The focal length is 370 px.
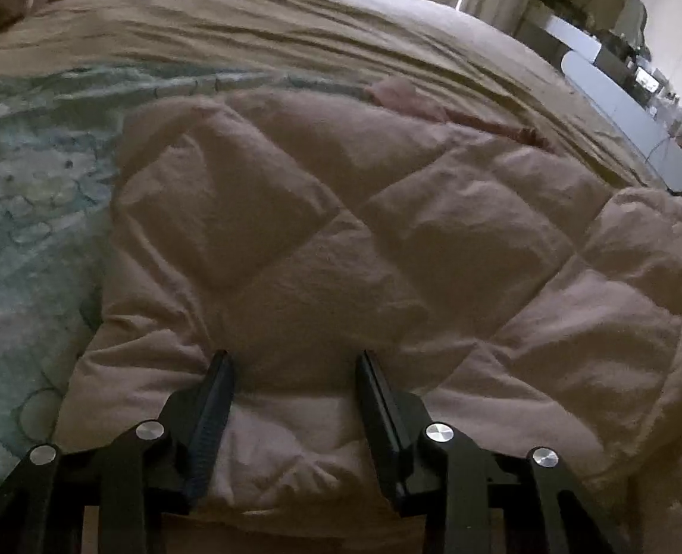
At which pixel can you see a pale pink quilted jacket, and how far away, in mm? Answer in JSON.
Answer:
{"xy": [352, 230], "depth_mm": 133}

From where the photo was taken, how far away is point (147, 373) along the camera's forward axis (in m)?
0.097

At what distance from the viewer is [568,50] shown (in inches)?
65.24

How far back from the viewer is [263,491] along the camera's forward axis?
8.7 centimetres

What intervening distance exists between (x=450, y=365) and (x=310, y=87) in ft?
0.869

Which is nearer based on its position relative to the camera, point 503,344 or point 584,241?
point 503,344

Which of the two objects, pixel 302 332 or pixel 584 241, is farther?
pixel 584 241

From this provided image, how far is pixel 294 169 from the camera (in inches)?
5.38

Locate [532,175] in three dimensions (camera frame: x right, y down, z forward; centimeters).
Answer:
(9.7, -4.9, 16.1)

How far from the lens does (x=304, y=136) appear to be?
143 millimetres

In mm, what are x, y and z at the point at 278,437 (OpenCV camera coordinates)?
(-18, 48, 100)

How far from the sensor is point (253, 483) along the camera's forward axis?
8.8 cm

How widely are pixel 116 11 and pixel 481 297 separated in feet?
2.078

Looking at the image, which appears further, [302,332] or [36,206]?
[36,206]

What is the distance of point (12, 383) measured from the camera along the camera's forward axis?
0.111 m

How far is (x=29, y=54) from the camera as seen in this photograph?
0.266 meters

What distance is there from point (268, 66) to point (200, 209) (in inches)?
10.90
